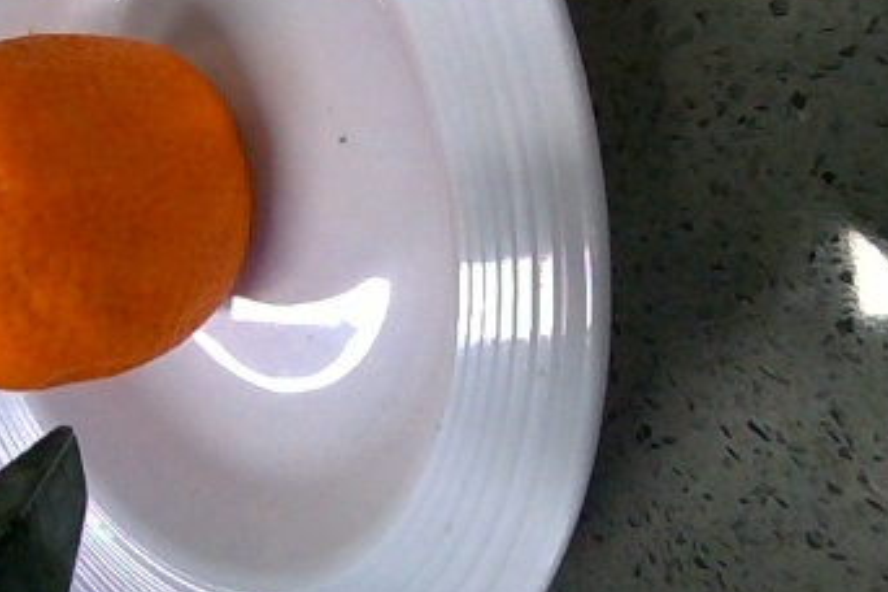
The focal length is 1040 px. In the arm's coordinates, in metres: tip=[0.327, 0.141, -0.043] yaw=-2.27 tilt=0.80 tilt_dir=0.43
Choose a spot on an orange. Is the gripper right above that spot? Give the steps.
Orange: at (53, 190)
Where the gripper would land: (792, 304)
Gap right in the picture ~ -0.103 m
Gap up in the picture ~ 0.011 m
Picture right, in the arm's axes = (cos(yaw), sin(yaw)) = (cos(-2.27), sin(-2.27)) = (-0.644, -0.765)
Picture up, in the arm's axes = (-sin(yaw), cos(yaw)) = (0.765, -0.644)
Move = gap right * picture right + gap up * picture up = -0.103 * (-0.644, -0.765) + 0.011 * (0.765, -0.644) = (0.075, 0.072) m
Target = tip + move = (0.327, 0.141) + (0.075, 0.072) = (0.402, 0.213) m
Distance to move = sqrt(0.075**2 + 0.072**2) = 0.104 m
Lined up (within 0.02 m)? 0.104 >= 0.02, so no
